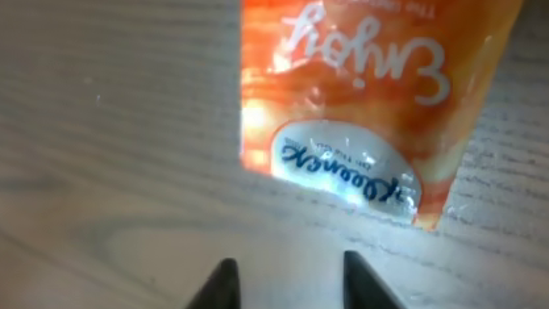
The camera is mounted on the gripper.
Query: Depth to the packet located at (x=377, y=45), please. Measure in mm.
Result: Around 73 millimeters.
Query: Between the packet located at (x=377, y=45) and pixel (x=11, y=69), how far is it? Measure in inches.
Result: About 5.9 inches.
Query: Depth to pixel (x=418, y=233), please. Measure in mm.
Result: Its depth is about 137 millimeters.
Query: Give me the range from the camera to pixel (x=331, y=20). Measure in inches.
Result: About 2.9 inches from the camera.
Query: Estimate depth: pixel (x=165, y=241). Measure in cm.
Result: It's roughly 19.2 centimeters from the lens.
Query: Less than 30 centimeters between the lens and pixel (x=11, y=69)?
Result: Yes
